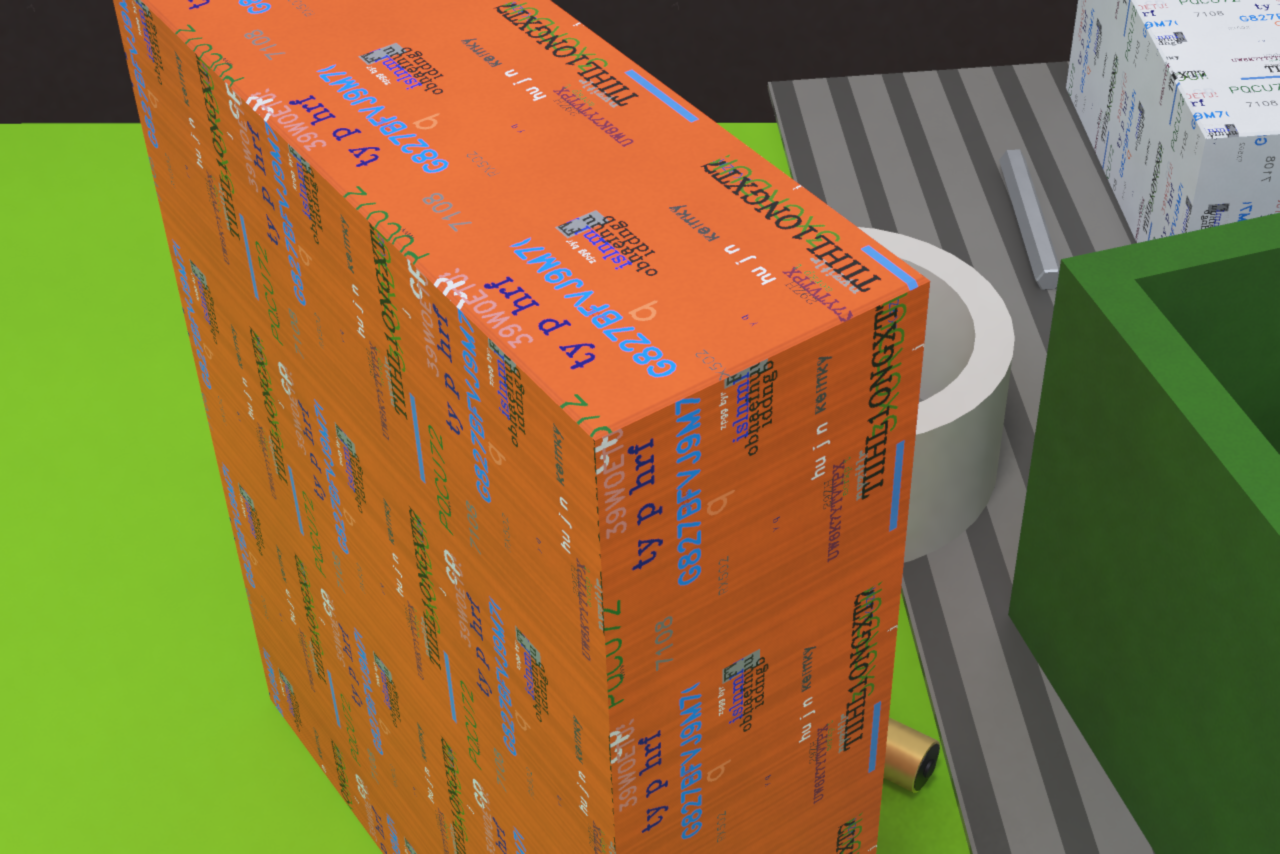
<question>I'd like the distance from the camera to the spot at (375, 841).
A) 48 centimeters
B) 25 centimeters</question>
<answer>A</answer>
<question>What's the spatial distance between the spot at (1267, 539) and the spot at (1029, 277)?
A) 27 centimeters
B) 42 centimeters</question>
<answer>A</answer>
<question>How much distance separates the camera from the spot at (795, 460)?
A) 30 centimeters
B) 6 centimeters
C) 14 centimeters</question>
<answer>A</answer>
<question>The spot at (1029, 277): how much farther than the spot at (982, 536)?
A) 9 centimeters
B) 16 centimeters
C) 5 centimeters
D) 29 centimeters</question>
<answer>A</answer>
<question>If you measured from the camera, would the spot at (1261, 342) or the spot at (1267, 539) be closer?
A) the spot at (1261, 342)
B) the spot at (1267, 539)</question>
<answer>B</answer>
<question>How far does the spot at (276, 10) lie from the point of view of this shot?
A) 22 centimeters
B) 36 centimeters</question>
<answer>B</answer>
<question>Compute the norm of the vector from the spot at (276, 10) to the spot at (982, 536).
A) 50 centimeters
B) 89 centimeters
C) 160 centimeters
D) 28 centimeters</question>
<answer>D</answer>
